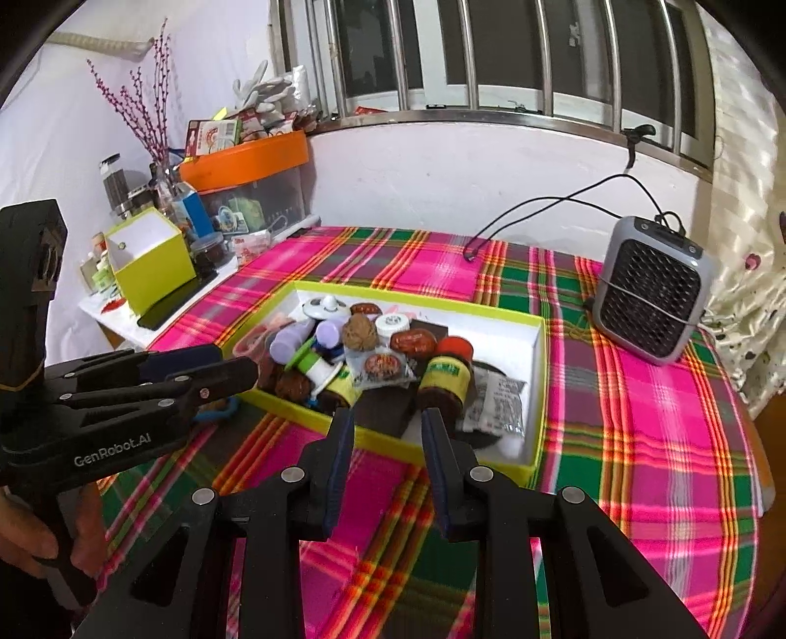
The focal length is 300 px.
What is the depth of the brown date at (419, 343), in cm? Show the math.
True size ≈ 3.4 cm
Opposite edges: (390, 343), (436, 343)
Size in the image = 436 - 390 = 46 px
Distance from the camera = focal length × true size / size in the image = 300 × 3.4 / 46 = 22.2 cm
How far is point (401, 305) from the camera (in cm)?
30.3
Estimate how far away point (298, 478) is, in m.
0.075
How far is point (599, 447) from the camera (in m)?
0.182
